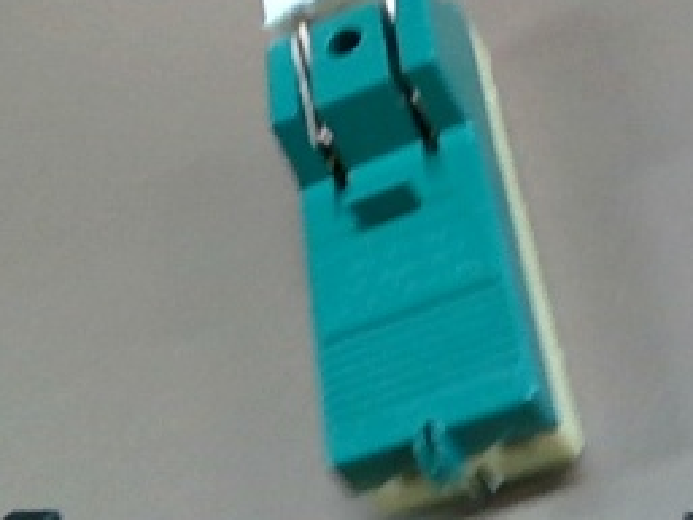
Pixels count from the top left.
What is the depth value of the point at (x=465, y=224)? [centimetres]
21.0 cm

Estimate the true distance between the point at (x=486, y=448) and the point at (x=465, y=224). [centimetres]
4.5 cm

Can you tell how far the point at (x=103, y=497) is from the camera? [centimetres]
25.8 cm

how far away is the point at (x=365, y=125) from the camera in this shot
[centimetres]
22.6 cm

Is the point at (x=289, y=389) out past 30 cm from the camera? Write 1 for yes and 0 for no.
0

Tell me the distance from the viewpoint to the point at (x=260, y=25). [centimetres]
33.1 cm

